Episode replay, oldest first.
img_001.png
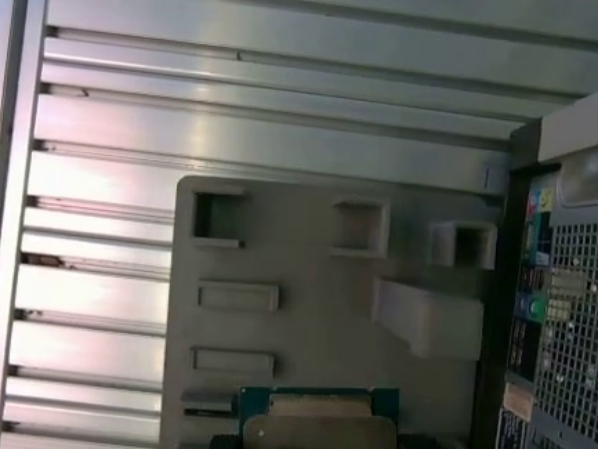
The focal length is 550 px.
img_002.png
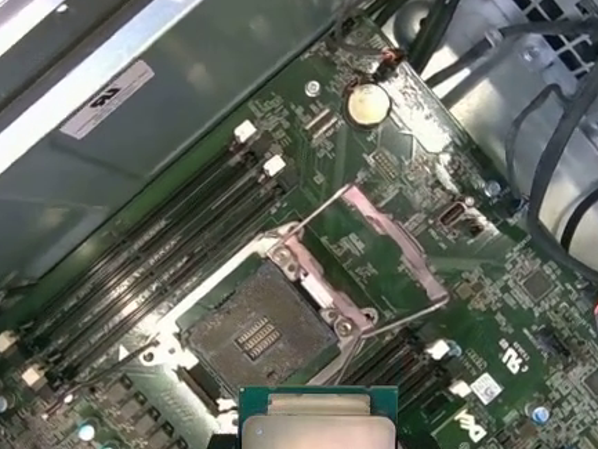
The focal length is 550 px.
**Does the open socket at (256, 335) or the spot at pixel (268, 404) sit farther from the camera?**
The open socket at (256, 335)

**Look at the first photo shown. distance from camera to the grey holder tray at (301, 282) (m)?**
0.376 metres

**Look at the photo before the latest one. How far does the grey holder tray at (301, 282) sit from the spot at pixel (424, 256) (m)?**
0.087 metres

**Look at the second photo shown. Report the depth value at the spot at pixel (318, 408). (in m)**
0.152 metres

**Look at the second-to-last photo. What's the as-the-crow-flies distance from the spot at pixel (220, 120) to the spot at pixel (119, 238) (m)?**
0.108 metres

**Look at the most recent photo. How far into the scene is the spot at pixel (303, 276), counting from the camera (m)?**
0.263 metres

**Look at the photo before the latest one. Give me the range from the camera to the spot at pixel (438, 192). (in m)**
0.393 metres

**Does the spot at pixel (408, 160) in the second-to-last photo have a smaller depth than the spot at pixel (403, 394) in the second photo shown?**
No

